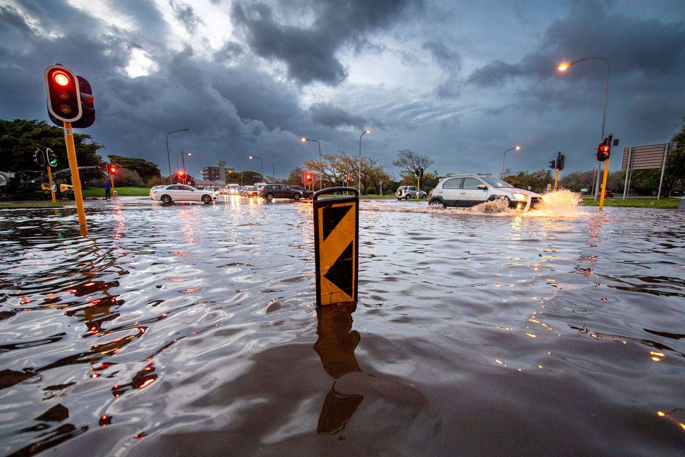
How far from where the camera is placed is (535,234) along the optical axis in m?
6.27

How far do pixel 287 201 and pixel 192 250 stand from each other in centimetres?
2350

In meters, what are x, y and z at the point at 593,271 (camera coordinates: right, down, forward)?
(2.86, 0.49, 3.37)

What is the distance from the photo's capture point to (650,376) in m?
1.49

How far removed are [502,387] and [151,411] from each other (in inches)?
63.1

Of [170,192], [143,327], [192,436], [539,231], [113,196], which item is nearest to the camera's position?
[192,436]

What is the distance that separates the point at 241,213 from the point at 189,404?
1230cm

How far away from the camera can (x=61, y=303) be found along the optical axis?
2482 mm

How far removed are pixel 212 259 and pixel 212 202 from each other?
21617 mm

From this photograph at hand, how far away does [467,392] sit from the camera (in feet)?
4.51

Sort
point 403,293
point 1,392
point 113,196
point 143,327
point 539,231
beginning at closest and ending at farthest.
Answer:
point 1,392
point 143,327
point 403,293
point 539,231
point 113,196

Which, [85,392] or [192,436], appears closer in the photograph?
[192,436]

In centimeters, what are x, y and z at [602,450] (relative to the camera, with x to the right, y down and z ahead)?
(94, 80, 106)

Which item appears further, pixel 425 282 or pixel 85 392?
pixel 425 282

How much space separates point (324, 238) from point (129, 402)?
4.73ft

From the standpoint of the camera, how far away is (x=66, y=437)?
1116 mm

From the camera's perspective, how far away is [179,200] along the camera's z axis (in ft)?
79.5

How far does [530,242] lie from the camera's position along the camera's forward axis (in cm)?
525

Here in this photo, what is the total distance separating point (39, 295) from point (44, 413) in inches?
82.1

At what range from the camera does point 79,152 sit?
34.0 metres

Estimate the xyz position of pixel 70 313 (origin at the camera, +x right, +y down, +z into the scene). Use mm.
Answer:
(-2113, 663, 2289)

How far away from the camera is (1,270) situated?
355cm

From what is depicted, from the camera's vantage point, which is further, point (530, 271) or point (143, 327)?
point (530, 271)
